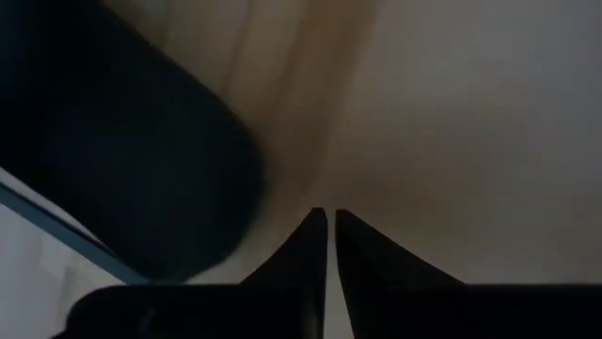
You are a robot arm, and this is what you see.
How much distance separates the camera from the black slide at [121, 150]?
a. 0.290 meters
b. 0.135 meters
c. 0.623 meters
b. 0.135 meters
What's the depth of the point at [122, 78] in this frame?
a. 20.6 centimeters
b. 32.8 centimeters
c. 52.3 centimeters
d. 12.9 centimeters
d. 12.9 centimeters
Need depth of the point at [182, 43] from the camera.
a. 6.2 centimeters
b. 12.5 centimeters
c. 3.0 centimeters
b. 12.5 centimeters
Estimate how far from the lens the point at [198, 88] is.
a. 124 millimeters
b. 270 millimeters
a. 124 millimeters
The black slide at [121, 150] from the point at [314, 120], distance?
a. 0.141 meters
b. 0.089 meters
b. 0.089 meters
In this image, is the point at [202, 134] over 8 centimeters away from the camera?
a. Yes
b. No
a. Yes
